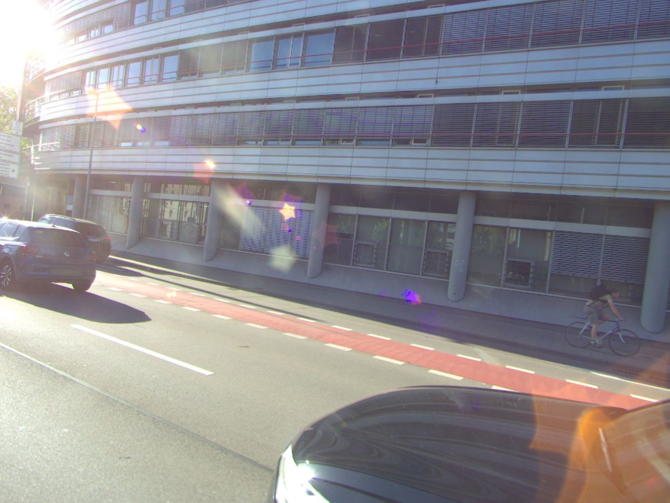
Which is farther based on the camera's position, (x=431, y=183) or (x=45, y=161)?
(x=45, y=161)

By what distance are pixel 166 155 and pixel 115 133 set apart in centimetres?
478

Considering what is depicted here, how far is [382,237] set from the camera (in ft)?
57.9

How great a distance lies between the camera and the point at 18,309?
6916mm

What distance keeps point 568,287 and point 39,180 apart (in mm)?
36897

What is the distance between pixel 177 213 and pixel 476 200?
50.3 ft

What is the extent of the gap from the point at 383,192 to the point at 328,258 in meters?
3.65

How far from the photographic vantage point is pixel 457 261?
50.0 feet

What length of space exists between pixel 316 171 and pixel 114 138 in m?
13.5

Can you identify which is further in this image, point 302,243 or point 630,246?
point 302,243

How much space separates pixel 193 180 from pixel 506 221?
15.4m

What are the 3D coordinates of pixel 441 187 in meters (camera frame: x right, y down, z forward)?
(3.91, -2.23, 15.26)

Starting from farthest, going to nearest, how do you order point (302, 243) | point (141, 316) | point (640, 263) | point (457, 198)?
point (302, 243) > point (457, 198) > point (640, 263) > point (141, 316)

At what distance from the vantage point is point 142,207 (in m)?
23.5

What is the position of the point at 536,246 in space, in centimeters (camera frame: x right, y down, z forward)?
(733, -18, 1510)

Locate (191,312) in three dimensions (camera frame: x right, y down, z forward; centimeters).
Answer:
(-319, 132, 917)

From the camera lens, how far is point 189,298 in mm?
11497

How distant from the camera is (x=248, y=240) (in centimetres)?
2001

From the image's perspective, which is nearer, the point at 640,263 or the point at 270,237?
the point at 640,263

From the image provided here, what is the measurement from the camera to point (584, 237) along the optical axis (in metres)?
14.3

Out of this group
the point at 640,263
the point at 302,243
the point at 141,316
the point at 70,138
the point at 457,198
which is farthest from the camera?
the point at 70,138

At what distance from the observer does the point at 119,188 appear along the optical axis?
25.2 meters

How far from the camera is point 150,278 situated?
15.2 m
